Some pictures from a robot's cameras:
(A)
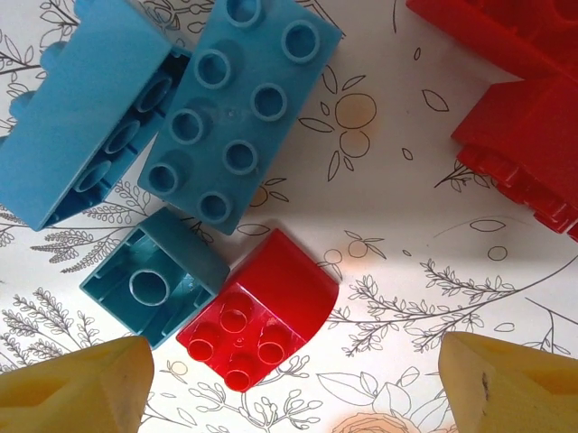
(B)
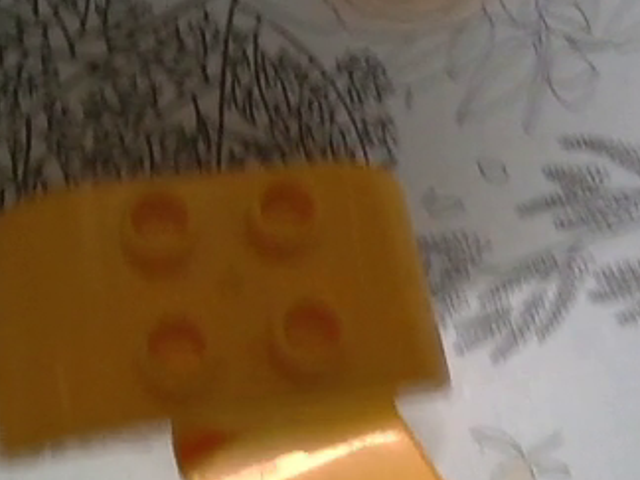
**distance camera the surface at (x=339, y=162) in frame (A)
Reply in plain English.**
4.5 inches, roughly.

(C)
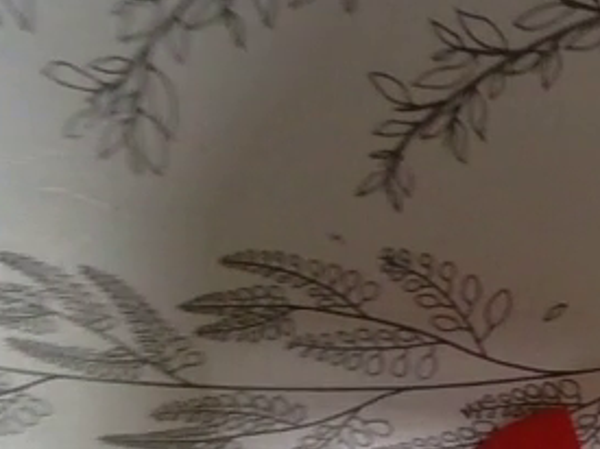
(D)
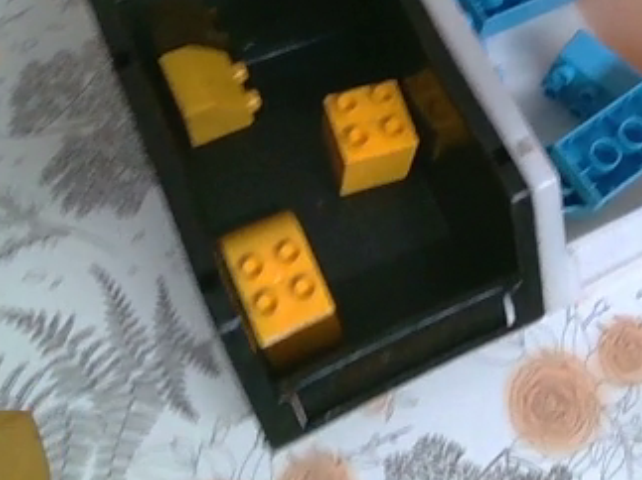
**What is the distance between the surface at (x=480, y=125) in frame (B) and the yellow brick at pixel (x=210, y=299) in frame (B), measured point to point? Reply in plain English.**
Just about 2.3 inches.

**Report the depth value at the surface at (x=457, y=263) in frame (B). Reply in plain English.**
5.2 inches.

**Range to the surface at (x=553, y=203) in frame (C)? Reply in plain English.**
Looks like 3.7 inches.

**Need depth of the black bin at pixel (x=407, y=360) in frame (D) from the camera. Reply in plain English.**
That's 11.8 inches.

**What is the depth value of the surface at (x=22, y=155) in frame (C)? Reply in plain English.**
3.9 inches or so.

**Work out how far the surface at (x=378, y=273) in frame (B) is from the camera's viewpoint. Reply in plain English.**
Somewhere near 4.0 inches.

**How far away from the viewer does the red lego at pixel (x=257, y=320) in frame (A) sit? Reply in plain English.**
About 4.5 inches from the camera.

